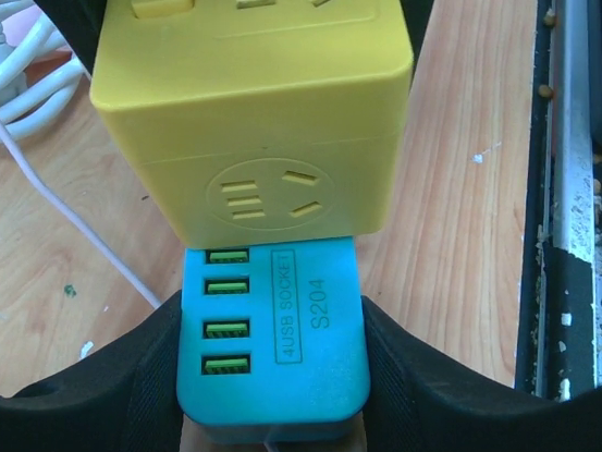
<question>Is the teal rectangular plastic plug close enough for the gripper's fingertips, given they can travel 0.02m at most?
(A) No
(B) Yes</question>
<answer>(A)</answer>
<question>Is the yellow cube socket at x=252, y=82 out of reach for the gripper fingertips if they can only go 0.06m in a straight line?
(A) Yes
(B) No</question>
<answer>(A)</answer>
